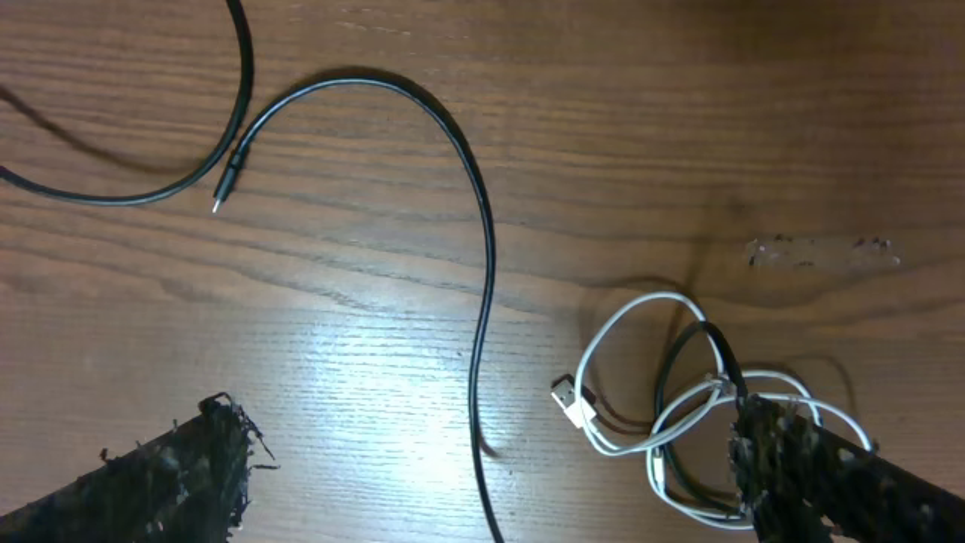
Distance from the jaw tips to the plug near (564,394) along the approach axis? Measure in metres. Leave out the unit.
0.151
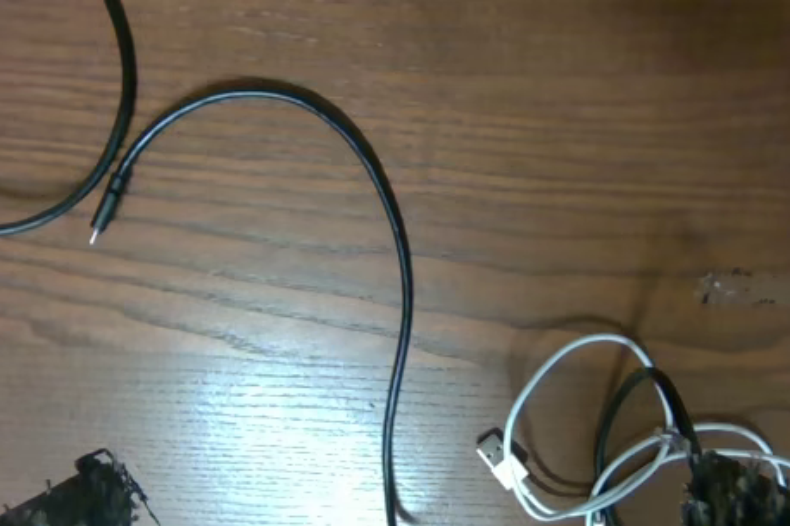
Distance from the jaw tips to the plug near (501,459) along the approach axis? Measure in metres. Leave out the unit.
0.151
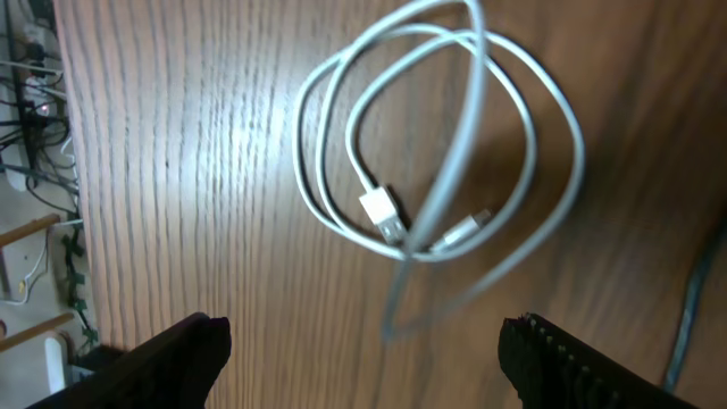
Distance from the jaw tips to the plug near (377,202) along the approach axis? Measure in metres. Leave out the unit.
0.085
